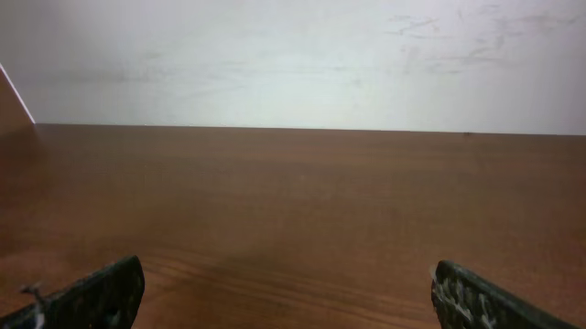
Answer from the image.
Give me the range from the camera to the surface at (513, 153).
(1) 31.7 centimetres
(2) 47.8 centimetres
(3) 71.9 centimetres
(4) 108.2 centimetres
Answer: (2) 47.8 centimetres
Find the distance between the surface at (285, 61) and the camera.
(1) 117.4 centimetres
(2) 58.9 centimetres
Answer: (2) 58.9 centimetres
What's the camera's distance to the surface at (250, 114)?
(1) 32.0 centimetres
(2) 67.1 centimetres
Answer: (2) 67.1 centimetres
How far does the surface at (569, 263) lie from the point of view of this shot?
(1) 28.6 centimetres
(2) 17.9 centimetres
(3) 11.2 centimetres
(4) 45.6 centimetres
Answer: (1) 28.6 centimetres
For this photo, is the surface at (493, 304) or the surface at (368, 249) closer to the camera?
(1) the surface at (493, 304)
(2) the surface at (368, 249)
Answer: (1) the surface at (493, 304)
